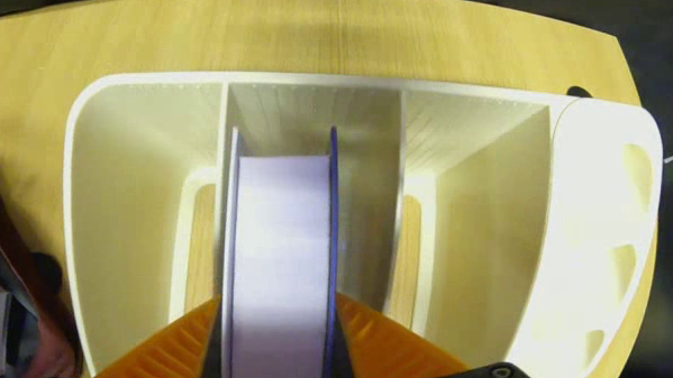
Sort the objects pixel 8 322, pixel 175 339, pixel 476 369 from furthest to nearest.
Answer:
1. pixel 8 322
2. pixel 175 339
3. pixel 476 369

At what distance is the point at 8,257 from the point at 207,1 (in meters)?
0.384

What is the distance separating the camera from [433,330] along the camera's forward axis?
0.293 metres

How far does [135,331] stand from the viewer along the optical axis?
0.222 metres

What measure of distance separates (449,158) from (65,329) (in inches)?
15.86

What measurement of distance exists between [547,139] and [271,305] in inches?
6.17

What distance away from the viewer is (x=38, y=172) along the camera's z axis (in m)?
0.292

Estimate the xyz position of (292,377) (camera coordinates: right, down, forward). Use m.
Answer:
(-0.012, 0.081, 0.118)

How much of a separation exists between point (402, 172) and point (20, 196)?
0.397 m

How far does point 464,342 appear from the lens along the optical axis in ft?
0.752

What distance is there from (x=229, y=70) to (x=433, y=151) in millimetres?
225

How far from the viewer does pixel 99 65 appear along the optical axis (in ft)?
1.031

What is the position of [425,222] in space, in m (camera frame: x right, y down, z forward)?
(0.080, 0.035, 0.313)

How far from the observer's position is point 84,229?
0.159 meters

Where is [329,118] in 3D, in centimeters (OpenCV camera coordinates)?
(-0.3, -4.0, 17.8)

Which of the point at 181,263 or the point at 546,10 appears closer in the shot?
the point at 181,263

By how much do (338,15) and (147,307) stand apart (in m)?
0.382

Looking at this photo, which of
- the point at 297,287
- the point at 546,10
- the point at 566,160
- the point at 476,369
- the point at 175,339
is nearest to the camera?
the point at 476,369

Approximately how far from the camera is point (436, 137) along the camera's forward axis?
0.211 m

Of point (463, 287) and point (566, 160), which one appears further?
point (463, 287)

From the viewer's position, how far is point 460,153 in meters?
0.244

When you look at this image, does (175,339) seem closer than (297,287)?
Yes

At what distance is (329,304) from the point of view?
131 mm
